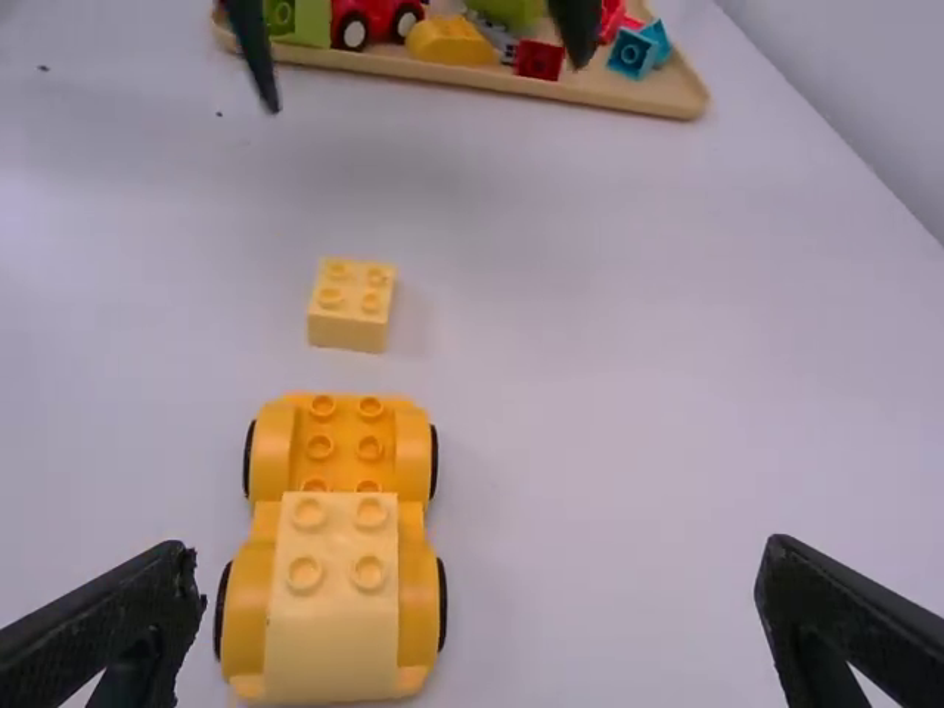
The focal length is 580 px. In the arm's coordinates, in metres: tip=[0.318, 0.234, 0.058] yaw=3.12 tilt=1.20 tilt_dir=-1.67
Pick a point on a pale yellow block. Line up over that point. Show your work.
Pale yellow block: pixel (332, 606)
Spot straight below the gripper: (421, 687)
Gap right in the picture ≈ -0.025 m
Gap up in the picture ≈ 0.013 m
Picture right, in the arm's axes = (cos(yaw), sin(yaw)) = (cos(3.12), sin(3.12)) = (-1.000, 0.022)
Picture up, in the arm's axes = (-sin(yaw), cos(yaw)) = (-0.022, -1.000)
Move = gap right × picture right + gap up × picture up = -0.025 × (-1.000, 0.022) + 0.013 × (-0.022, -1.000) = (0.025, -0.014) m
New position = tip + move = (0.318, 0.234) + (0.025, -0.014) = (0.343, 0.220) m
Length of the move = √(0.025² + (-0.014)²) = 0.029 m
Lined up before moving (within 0.02 m)? 0.029 ≥ 0.02, so no
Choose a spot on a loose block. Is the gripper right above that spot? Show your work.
Loose block: pixel (351, 304)
Spot straight below the gripper: (421, 687)
Gap right in the picture ≈ -0.038 m
Gap up in the picture ≈ 0.138 m
Picture right, in the arm's axes = (cos(yaw), sin(yaw)) = (cos(3.12), sin(3.12)) = (-1.000, 0.022)
Picture up, in the arm's axes = (-sin(yaw), cos(yaw)) = (-0.022, -1.000)
Move = gap right × picture right + gap up × picture up = -0.038 × (-1.000, 0.022) + 0.138 × (-0.022, -1.000) = (0.035, -0.139) m
New position = tip + move = (0.318, 0.234) + (0.035, -0.139) = (0.353, 0.095) m
Length of the move = √(0.035² + (-0.139)²) = 0.143 m
Lined up (within 0.02 m)? 0.143 ≥ 0.02, so no
